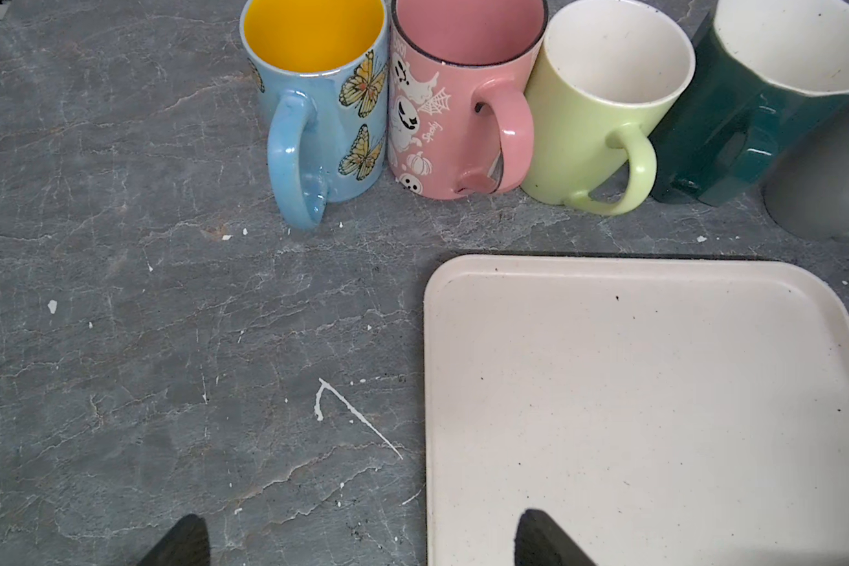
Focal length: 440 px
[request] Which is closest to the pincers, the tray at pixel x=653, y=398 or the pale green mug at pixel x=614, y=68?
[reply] the tray
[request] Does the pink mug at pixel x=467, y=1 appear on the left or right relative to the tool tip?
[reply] right
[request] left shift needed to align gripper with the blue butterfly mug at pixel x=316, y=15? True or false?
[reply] true
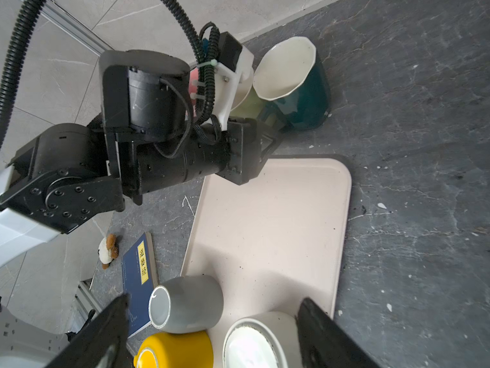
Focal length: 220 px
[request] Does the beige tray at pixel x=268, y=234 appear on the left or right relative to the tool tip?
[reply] right
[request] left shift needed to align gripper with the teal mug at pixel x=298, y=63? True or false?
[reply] false
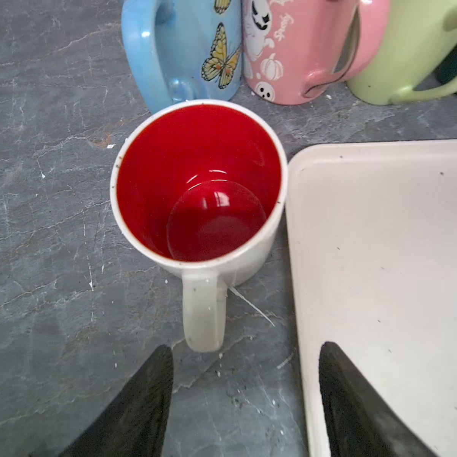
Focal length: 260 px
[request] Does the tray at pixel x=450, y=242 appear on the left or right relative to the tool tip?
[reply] right
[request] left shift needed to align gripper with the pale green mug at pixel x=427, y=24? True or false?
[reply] false
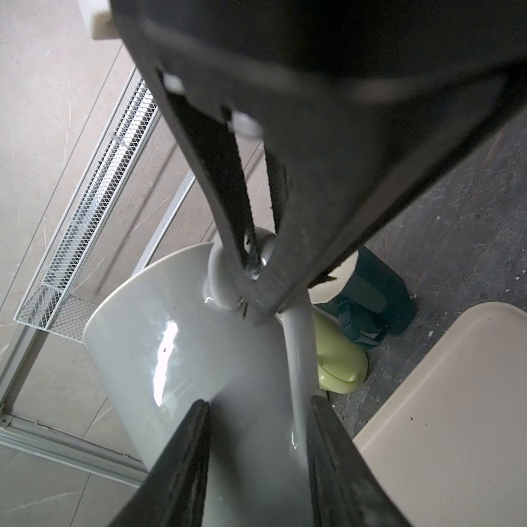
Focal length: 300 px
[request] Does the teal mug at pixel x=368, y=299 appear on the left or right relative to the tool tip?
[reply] right
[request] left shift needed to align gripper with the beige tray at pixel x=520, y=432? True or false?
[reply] false
